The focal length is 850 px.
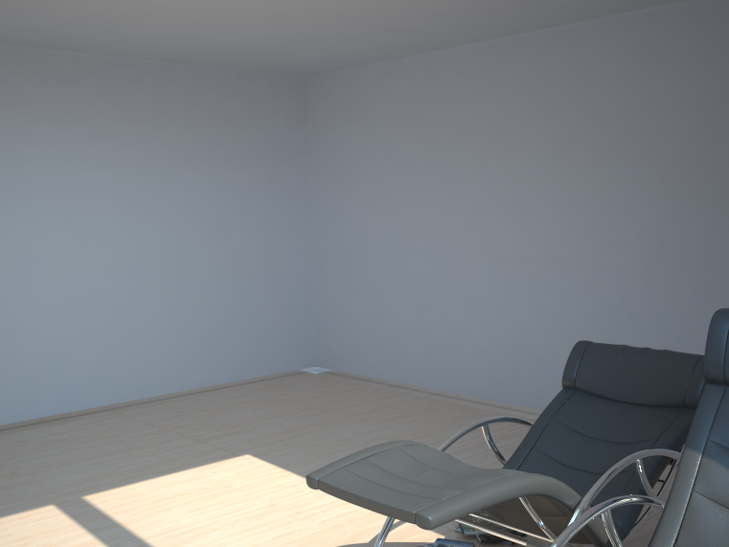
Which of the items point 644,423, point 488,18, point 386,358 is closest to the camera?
point 644,423

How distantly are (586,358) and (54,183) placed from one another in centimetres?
442

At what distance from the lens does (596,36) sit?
243 inches

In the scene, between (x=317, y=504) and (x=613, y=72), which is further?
(x=613, y=72)

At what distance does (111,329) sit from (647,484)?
4.87 metres

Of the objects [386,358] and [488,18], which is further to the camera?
[386,358]

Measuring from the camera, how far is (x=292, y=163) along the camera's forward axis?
27.3 feet

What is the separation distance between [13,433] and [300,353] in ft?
9.86

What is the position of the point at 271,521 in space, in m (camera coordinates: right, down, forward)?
(-0.50, 1.33, 4.48)

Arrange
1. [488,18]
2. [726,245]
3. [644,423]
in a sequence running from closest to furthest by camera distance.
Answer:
[644,423] → [726,245] → [488,18]

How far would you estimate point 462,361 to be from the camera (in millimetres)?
7246

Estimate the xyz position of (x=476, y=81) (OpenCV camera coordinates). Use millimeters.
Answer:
(896, -1536, 6944)

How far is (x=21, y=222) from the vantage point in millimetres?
6480

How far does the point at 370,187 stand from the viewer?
7.90 m

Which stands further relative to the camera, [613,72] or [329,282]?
[329,282]

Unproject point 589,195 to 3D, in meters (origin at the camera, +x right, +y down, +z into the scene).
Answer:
(1.63, -0.56, 6.28)

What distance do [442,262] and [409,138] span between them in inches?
44.4

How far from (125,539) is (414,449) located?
179cm

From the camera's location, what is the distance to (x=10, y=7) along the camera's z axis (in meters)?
5.20

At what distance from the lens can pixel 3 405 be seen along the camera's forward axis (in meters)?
6.43

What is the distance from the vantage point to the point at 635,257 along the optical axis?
19.9ft

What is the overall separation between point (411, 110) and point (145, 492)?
4078 mm

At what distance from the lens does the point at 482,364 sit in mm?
7092
